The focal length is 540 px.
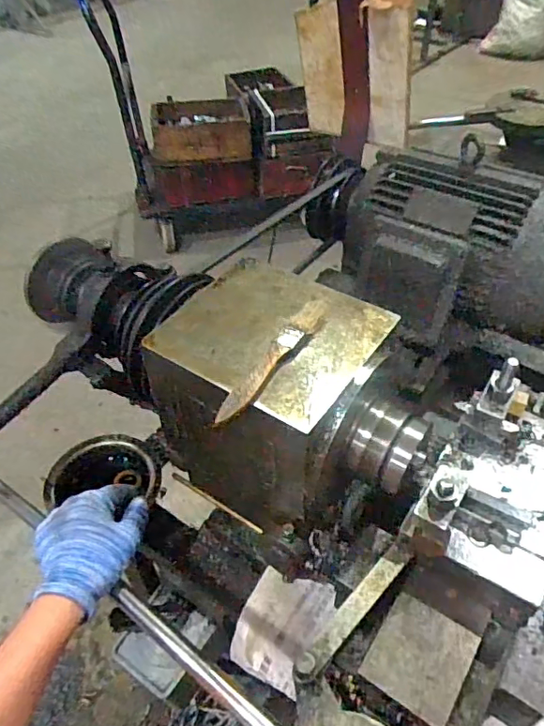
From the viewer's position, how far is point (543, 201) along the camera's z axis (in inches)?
24.41

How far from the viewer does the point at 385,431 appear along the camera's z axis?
44.7cm

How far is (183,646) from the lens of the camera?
431 mm

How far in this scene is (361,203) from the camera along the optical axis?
2.374ft

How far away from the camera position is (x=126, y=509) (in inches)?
20.04

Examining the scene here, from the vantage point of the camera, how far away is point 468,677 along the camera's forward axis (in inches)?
16.01

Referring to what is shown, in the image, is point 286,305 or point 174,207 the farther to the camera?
point 174,207

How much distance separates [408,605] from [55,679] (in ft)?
3.50

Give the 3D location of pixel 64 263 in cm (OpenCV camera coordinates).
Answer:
(-23.9, -11.5, 62.0)

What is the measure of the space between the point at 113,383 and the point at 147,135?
2.04 m

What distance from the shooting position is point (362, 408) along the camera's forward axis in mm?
457

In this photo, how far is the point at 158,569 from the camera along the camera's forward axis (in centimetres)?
66.0

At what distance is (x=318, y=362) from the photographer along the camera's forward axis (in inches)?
17.21

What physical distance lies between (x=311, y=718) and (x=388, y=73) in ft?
2.77

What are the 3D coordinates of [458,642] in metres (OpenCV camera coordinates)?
(0.145, 0.218, 0.419)

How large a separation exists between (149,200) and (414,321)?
6.139 feet

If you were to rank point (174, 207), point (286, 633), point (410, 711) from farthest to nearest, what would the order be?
1. point (174, 207)
2. point (286, 633)
3. point (410, 711)

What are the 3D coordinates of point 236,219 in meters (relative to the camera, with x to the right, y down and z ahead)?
(-0.157, -0.639, 2.406)

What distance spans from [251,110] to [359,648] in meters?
2.10

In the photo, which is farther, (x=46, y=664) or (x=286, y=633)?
(x=286, y=633)

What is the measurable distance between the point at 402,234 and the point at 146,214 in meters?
1.90

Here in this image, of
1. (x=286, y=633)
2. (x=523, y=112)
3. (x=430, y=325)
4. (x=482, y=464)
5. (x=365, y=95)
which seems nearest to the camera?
(x=482, y=464)

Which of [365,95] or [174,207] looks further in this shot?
[174,207]
